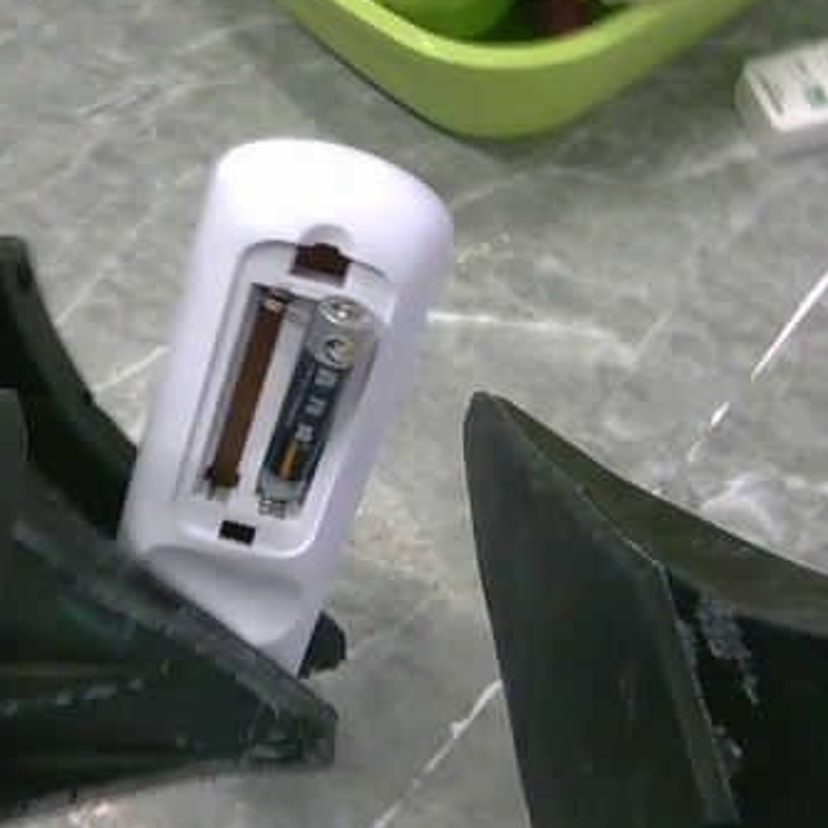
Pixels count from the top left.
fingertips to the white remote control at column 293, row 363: 3.3 cm.
